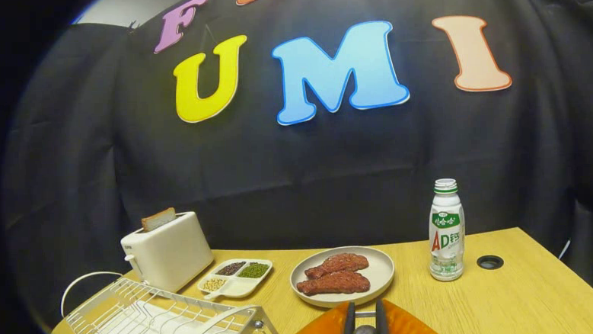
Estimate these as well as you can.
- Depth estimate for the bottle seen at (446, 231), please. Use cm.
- Somewhere near 31.9 cm.
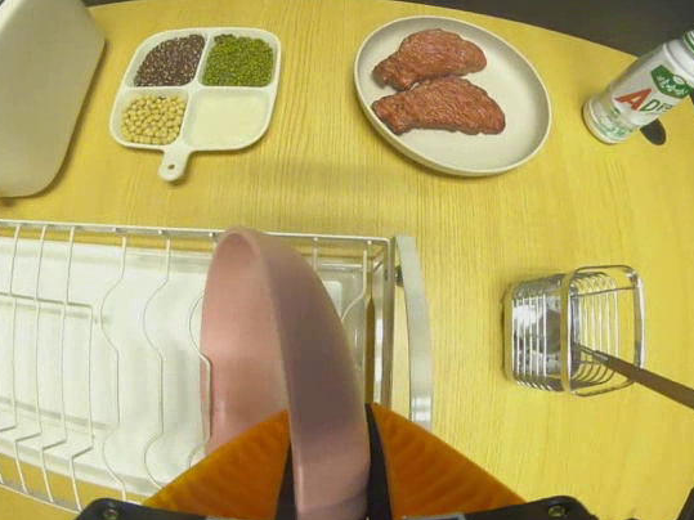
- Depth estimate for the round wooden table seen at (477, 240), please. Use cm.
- Somewhere near 36.5 cm.
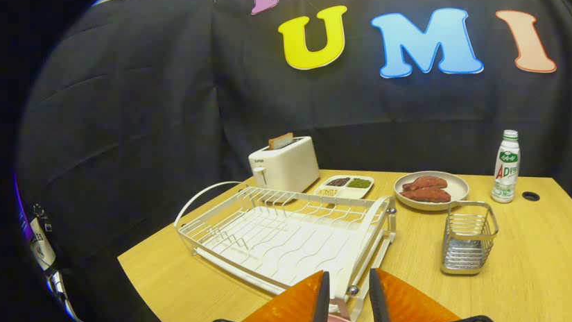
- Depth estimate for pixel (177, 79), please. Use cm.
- Somewhere near 90.3 cm.
